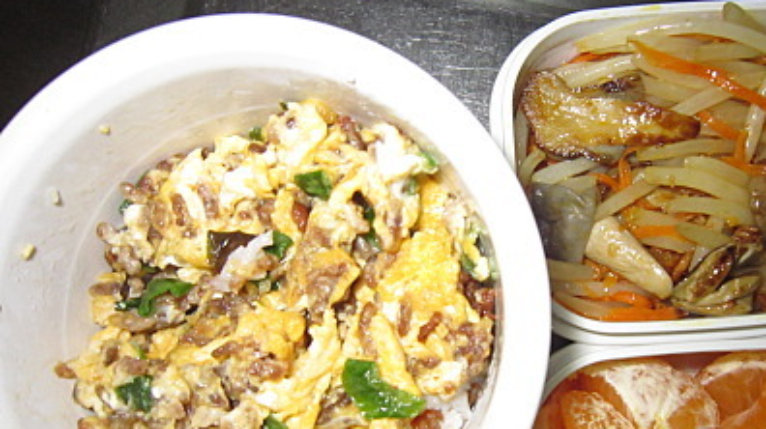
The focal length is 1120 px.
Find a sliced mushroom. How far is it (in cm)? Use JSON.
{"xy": [596, 120], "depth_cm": 32.8}
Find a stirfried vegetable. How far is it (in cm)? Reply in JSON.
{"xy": [693, 169], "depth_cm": 32.6}
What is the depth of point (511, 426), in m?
0.228
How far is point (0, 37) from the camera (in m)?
0.329
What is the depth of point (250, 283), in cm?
24.9
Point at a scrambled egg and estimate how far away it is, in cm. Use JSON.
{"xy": [279, 325], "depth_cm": 24.0}
